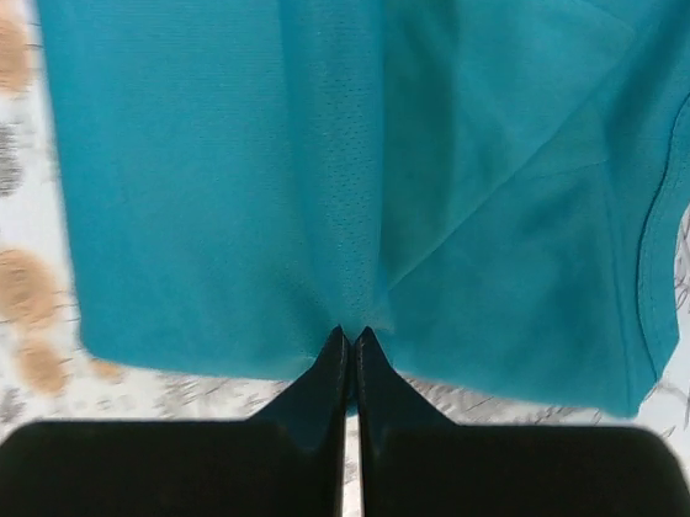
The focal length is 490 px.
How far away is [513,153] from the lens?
0.171 metres

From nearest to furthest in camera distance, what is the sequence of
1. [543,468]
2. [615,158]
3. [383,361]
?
[543,468] < [383,361] < [615,158]

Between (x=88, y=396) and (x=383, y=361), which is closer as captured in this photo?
(x=383, y=361)

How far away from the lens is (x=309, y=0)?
142 mm

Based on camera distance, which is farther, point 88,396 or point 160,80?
point 88,396

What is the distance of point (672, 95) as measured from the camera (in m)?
0.156

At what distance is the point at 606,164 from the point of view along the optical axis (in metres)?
0.166

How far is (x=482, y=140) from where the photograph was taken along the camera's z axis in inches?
6.73

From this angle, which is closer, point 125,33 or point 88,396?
point 125,33

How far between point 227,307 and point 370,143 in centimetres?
8.6

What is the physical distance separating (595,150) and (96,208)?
186mm

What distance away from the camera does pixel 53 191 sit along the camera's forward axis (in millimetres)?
219

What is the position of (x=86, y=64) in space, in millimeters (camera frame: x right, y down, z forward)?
(-92, -69, 176)

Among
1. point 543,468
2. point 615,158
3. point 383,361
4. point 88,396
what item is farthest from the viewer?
point 88,396

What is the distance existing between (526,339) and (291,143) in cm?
11.6

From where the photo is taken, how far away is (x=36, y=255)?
230 mm

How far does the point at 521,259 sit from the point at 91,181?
0.545 ft

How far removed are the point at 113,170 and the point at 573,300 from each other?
7.11 inches

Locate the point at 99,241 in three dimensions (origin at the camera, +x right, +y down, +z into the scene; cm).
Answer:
(-9.8, -0.7, 19.4)

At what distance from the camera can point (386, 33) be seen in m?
0.165

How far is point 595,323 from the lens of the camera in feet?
0.593

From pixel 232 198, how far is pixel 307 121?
0.046 metres

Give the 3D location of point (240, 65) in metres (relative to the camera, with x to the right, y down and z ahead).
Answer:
(-0.035, -0.066, 0.167)
